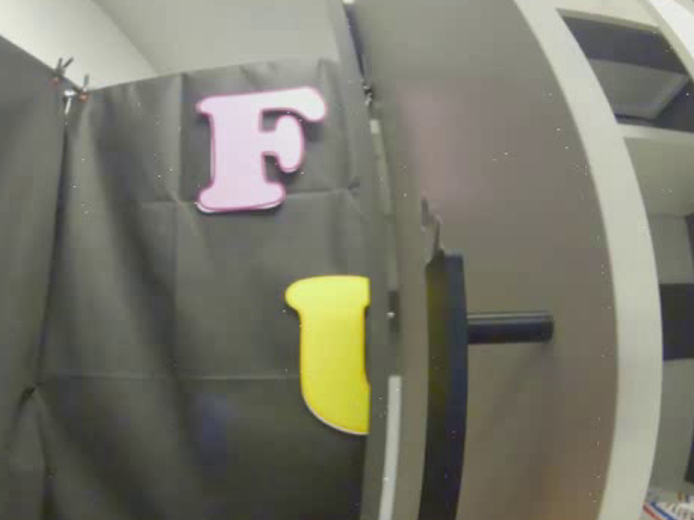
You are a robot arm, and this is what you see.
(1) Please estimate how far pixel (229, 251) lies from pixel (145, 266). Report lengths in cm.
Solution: ~19 cm.
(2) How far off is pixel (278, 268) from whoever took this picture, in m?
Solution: ~1.00 m.
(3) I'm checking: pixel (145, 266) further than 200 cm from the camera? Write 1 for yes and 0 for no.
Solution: 0
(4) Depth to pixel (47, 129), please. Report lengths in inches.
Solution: ~39 in.
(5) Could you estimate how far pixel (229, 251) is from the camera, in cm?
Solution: ~100 cm.
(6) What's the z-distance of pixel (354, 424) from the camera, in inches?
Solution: ~35 in.
